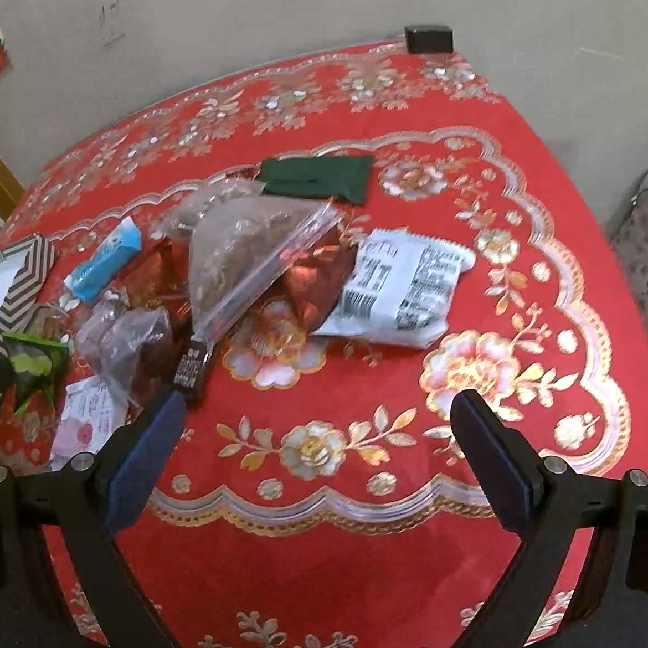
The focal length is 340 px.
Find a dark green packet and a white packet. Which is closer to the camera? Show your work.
Dark green packet: at (37, 359), depth ≈ 18.9 cm
White packet: at (397, 294), depth ≈ 15.6 cm
Comparison: 15.6 < 18.9
Closer to the camera: white packet
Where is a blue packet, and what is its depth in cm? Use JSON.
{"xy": [117, 249], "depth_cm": 23.6}
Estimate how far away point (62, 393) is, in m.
0.201
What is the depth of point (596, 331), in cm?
14.0
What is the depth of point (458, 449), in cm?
13.4
